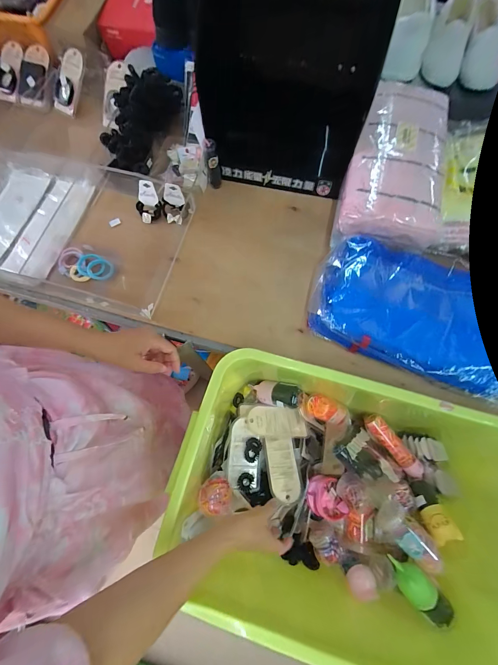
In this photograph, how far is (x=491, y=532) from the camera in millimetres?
472

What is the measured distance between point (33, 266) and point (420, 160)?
0.79 metres

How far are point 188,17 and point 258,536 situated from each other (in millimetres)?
954

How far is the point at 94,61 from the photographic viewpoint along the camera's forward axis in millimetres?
736

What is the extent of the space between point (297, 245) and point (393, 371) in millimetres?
325

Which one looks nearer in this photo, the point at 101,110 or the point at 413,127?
the point at 413,127

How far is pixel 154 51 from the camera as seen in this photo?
63.3cm

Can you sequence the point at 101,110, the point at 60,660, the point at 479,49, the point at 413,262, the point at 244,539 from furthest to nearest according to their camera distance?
the point at 101,110
the point at 479,49
the point at 413,262
the point at 244,539
the point at 60,660

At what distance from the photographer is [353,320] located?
0.46m

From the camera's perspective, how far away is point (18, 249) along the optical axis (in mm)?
588

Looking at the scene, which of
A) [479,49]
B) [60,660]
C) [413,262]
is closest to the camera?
[60,660]

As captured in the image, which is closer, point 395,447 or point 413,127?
point 413,127

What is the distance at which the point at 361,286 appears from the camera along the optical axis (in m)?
0.47

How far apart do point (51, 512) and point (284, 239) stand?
0.59 m

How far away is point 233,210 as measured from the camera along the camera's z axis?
2.074 feet

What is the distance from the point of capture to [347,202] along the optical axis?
48.6 cm

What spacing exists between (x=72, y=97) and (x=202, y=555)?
1110 mm

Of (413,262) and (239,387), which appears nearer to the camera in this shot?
(413,262)

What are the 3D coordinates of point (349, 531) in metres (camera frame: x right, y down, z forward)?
(0.213, 0.420, 0.571)

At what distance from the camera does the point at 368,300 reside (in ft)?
1.54

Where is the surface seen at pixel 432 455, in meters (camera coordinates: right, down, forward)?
(0.393, 0.261, 0.579)

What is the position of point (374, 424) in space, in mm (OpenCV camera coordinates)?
(283, 207, 611)

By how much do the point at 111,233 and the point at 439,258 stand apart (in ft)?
2.20
